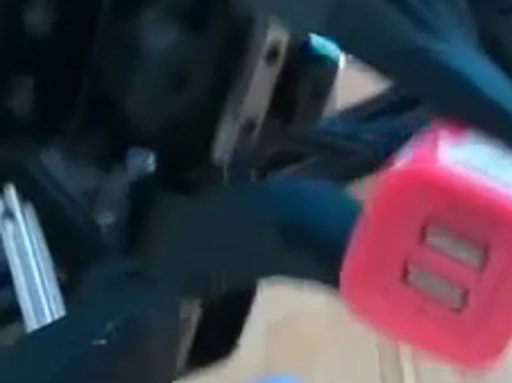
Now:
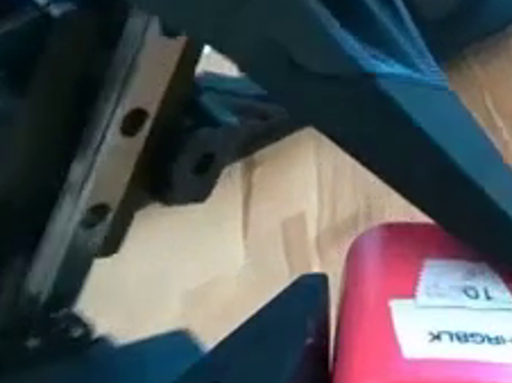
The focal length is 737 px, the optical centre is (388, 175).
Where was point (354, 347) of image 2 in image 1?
moved
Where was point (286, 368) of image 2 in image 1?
on the gripper
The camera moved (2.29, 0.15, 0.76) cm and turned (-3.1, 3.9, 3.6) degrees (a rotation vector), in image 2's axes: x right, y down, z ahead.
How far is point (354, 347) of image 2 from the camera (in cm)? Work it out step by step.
Same point in image 1: it moved, so can't triangulate
Estimated depth ≈ 8.3 cm
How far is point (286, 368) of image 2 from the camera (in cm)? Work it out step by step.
Same point in image 1: it moves with the camera, so can't triangulate
Estimated depth ≈ 7.5 cm
